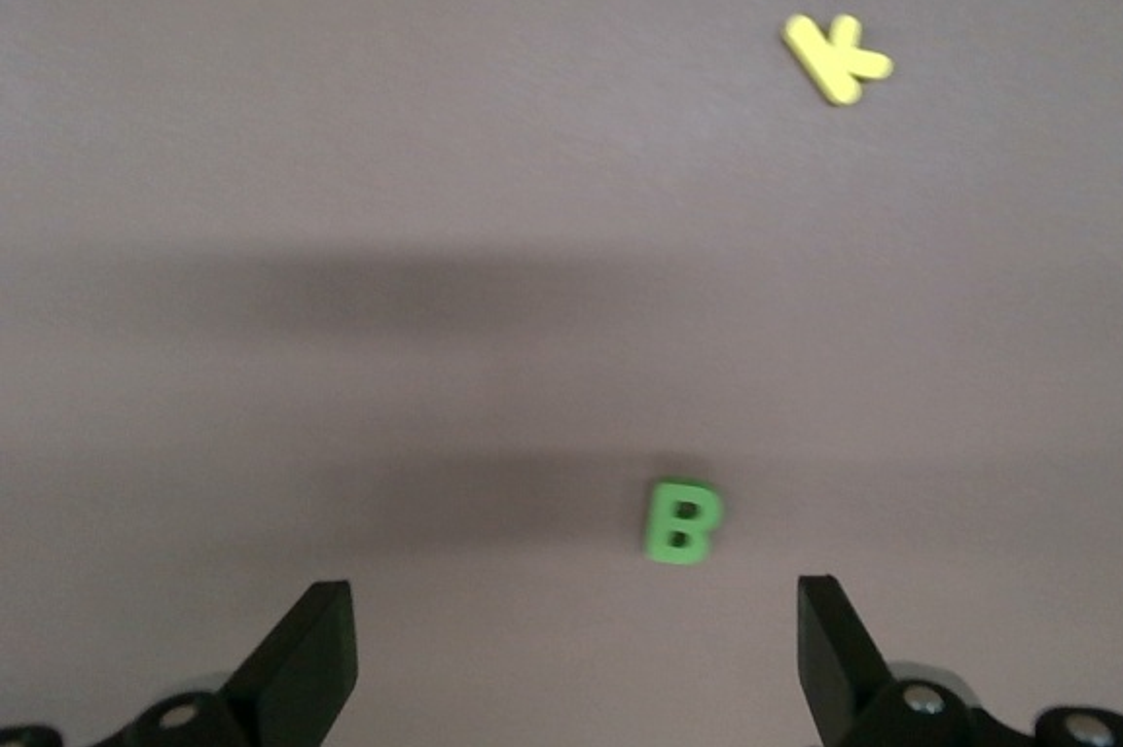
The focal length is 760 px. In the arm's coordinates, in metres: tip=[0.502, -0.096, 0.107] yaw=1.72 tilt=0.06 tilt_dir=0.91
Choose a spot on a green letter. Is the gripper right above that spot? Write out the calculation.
Green letter: at (686, 510)
Spot straight below the gripper: (582, 430)
Offset right in the image ≈ 0.038 m
Offset up in the image ≈ -0.032 m
Image right, in the arm's axes = (cos(yaw), sin(yaw)) = (cos(1.72), sin(1.72)) = (-0.149, 0.989)
Image up, in the arm's axes = (-sin(yaw), cos(yaw)) = (-0.989, -0.149)
Move = offset right * image right + offset up * image up = 0.038 * (-0.149, 0.989) + (-0.032) * (-0.989, -0.149) = (0.026, 0.042) m
New position = tip + move = (0.502, -0.096) + (0.026, 0.042) = (0.528, -0.054) m
Distance to move = sqrt(0.026^2 + 0.042^2) = 0.049 m
Lined up (within 0.02 m)? 0.049 >= 0.02, so no
